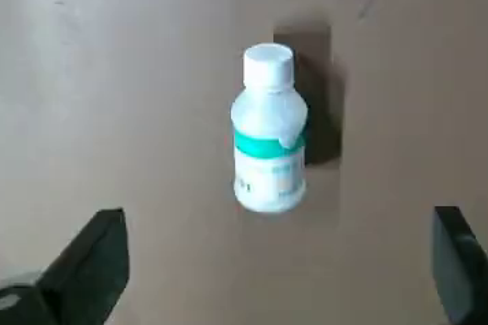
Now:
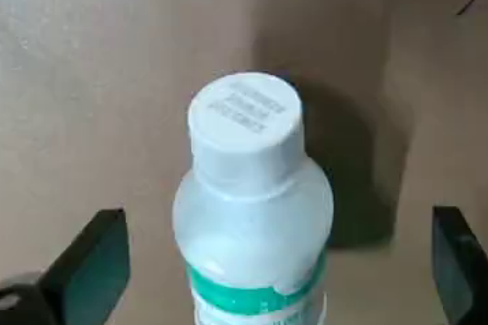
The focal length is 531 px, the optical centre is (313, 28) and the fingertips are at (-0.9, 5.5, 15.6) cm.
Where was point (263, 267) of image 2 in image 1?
[273, 126]
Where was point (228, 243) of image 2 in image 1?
[256, 114]
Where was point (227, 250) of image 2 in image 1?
[255, 117]
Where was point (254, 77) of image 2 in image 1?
[272, 42]
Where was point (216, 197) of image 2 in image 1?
[252, 90]
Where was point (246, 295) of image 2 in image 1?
[264, 144]
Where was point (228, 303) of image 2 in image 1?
[254, 151]
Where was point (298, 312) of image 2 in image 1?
[290, 165]
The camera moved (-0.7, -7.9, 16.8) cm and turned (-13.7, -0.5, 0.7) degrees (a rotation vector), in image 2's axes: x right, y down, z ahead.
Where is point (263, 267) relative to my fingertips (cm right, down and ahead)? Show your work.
In image 1: (273, 126)
Lens distortion: small
Corrected for the turn = (273, 126) rotated by (13.7, 0.5, -0.7) degrees = (279, -2)
Shift in y = -2 - 267 = -269 px
Pixels from centre = -2 - 28 = -30 px
Depth = (focal length × move down - pixels from centre × move ahead) / shift = (531 × (-7.9) - (-30) × 16.8) / (-269) = (-4194.9 - (-504)) / (-269) = -3690.9 / (-269) = 13.7 cm
Right of the camera = (x - centre x) × depth / focal length = (263 - 313) × 13.7 / 531 = -1.3 cm
Down from the camera = (y - centre y) × depth / focal length = (267 - 28) × 13.7 / 531 = 6.2 cm
From the fingertips = (right, down, depth) - fingertips = (-1.3, 6.2, 13.7) - (-0.9, 5.5, 15.6) = (-0.4, 0.7, -1.9) cm
Between the fingers? yes
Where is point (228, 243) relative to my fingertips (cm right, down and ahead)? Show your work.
In image 1: (256, 114)
Lens distortion: small
Corrected for the turn = (256, 114) rotated by (13.7, 0.5, -0.7) degrees = (262, -13)
Shift in y = -13 - 243 = -256 px
Pixels from centre = -13 - 28 = -41 px
Depth = (focal length × move down - pixels from centre × move ahead) / shift = (531 × (-7.9) - (-41) × 16.8) / (-256) = (-4194.9 - (-688.8)) / (-256) = -3506.1 / (-256) = 13.7 cm
Right of the camera = (x - centre x) × depth / focal length = (228 - 313) × 13.7 / 531 = -2.2 cm
Down from the camera = (y - centre y) × depth / focal length = (243 - 28) × 13.7 / 531 = 5.5 cm
From the fingertips = (right, down, depth) - fingertips = (-2.2, 5.5, 13.7) - (-0.9, 5.5, 15.6) = (-1.3, 0.0, -1.9) cm
Between the fingers? yes
